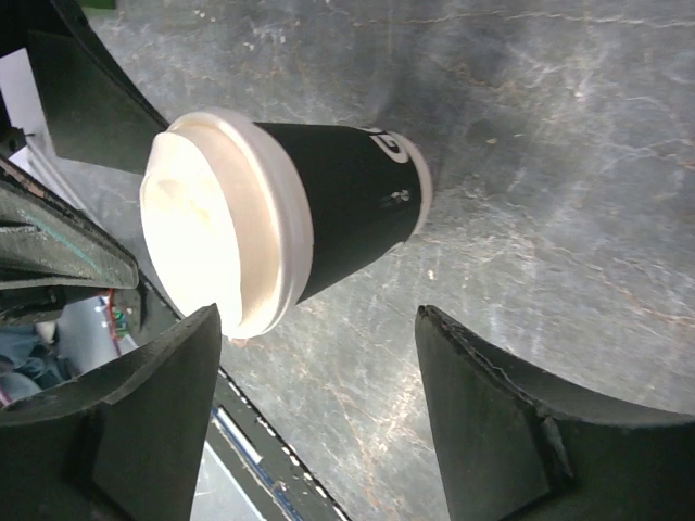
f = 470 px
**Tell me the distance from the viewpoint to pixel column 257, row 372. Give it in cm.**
40.0cm or so.

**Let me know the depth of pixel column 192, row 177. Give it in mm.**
Its depth is about 155mm.

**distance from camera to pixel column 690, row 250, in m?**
That's 0.171m.

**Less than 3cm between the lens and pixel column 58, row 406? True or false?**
False

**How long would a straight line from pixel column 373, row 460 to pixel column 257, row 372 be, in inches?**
approx 5.1in

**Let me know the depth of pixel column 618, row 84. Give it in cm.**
Looks like 17.2cm.

